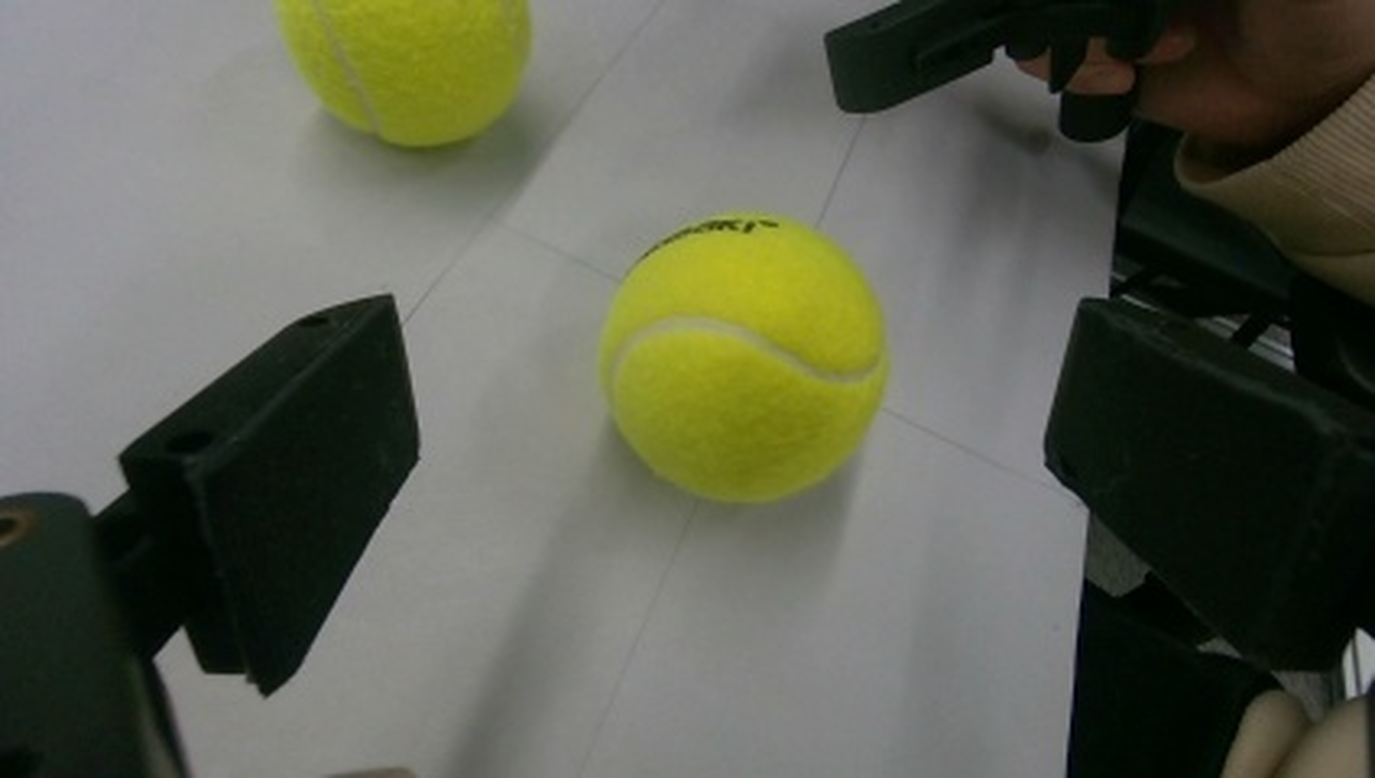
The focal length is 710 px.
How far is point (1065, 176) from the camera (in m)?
0.283
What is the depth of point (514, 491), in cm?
17.5
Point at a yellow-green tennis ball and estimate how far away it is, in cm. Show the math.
Location: (406, 63)
Opposite edges: (303, 72), (520, 72)
Size in pixels = 520 − 303 = 217 px
Actual size ≈ 5.7 cm
Distance = focal length × actual size / size in pixels = 710 × 5.7 / 217 = 18.6 cm
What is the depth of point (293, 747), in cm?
14.0
